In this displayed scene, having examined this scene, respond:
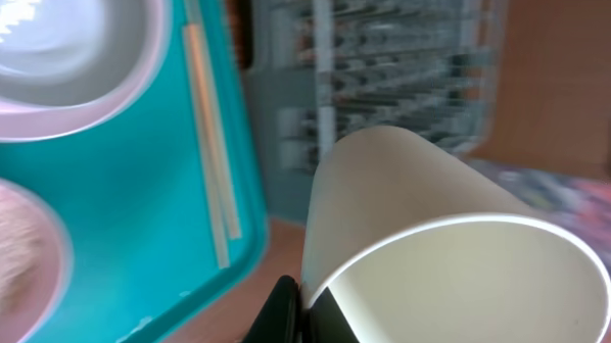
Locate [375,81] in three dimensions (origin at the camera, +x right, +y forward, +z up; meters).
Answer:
(0.101, 0.480, 0.130)

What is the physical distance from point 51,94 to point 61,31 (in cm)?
4.3

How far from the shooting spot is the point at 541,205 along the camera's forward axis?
836 millimetres

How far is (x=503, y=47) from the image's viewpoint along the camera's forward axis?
30.62 inches

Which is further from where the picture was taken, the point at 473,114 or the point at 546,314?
the point at 473,114

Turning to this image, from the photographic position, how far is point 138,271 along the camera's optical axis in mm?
288

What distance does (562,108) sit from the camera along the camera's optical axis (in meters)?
0.74

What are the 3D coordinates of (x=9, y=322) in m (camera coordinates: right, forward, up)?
(-0.184, 0.201, -0.094)

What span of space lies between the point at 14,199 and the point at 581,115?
942 mm

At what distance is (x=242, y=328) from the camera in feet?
1.31

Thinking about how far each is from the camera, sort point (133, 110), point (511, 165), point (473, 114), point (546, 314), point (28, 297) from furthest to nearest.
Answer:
point (511, 165)
point (473, 114)
point (133, 110)
point (28, 297)
point (546, 314)

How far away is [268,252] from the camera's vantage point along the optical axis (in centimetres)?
40.9

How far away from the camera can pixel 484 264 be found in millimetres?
113

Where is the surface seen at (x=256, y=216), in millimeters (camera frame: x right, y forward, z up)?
(-54, 369, -51)

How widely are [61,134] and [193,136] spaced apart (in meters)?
0.11

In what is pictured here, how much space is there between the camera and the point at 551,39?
28.04 inches

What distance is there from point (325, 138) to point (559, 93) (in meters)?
0.71

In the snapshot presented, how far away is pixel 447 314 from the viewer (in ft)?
0.38

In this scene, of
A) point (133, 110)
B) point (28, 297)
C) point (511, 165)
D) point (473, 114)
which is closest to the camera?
point (28, 297)

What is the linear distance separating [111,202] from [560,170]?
914 millimetres

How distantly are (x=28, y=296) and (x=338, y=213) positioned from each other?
23.4cm

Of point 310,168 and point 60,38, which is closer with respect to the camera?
point 60,38

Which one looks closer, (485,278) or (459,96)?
(485,278)
